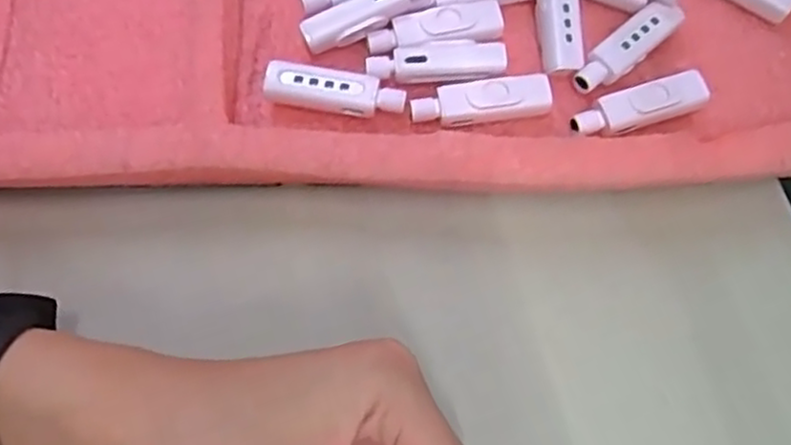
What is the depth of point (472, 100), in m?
0.288
